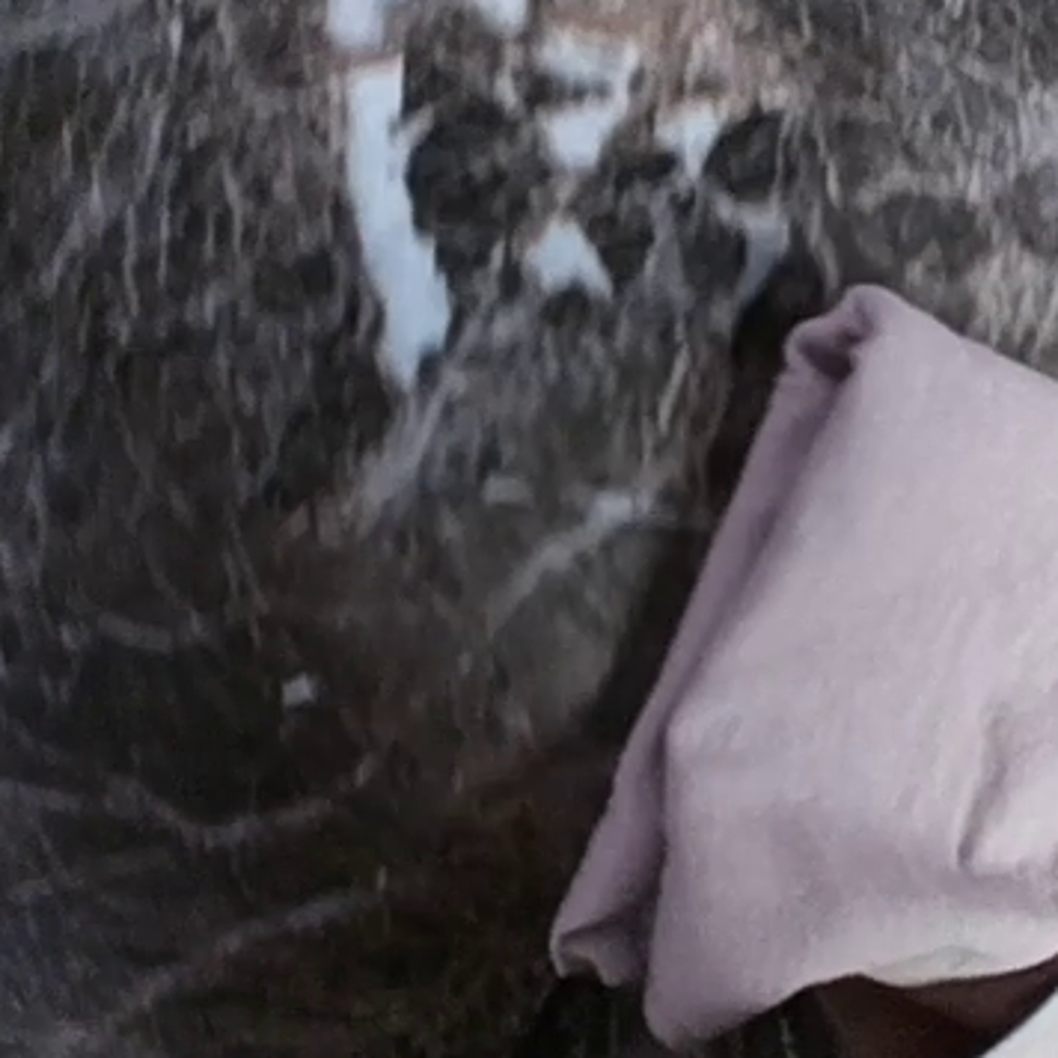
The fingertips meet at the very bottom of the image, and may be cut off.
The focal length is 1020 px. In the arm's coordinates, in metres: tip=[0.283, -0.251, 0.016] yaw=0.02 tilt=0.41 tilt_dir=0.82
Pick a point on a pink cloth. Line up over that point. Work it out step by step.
Pink cloth: pixel (991, 613)
Spot straight below the gripper: (669, 986)
Offset right in the picture ≈ 0.034 m
Offset up in the picture ≈ 0.038 m
Picture right, in the arm's axes = (cos(yaw), sin(yaw)) = (cos(0.02), sin(0.02)) = (1.000, 0.020)
Picture up, in the arm's axes = (-sin(yaw), cos(yaw)) = (-0.020, 1.000)
Move = offset right × picture right + offset up × picture up = 0.034 × (1.000, 0.020) + 0.038 × (-0.020, 1.000) = (0.033, 0.039) m
New position = tip + move = (0.283, -0.251) + (0.033, 0.039) = (0.316, -0.212) m
Distance to move = √(0.033² + 0.039²) = 0.051 m
Lined up before the move (within 0.02 m)? 0.051 ≥ 0.02, so no
